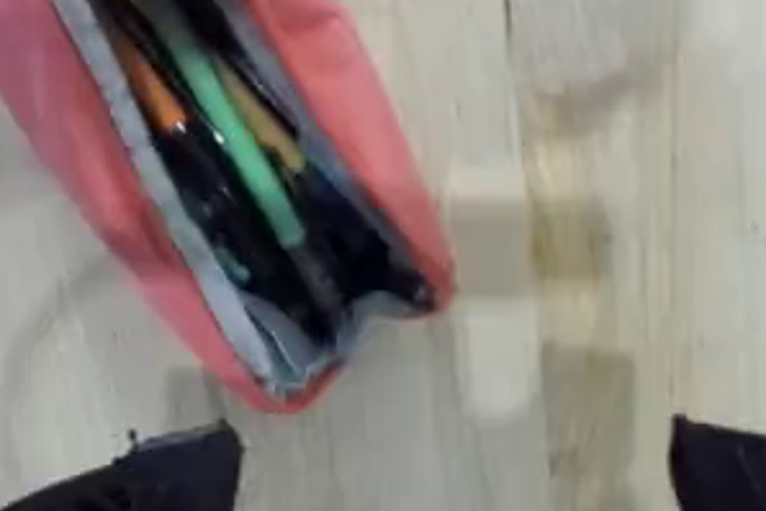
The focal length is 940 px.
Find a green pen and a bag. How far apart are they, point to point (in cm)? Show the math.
Green pen: pixel (260, 175), depth ≈ 31.1 cm
Bag: pixel (168, 47), depth ≈ 29.9 cm
Gap in the image plane ≈ 4.7 cm
Depth gap = 31.1 - 29.9 = 1.2 cm
Distance = √(gap in the image plane² + depth gap²) = √(4.7² + 1.2²) = 4.9 cm
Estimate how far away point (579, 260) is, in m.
0.39
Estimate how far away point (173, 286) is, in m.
0.29
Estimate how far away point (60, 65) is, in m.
0.26
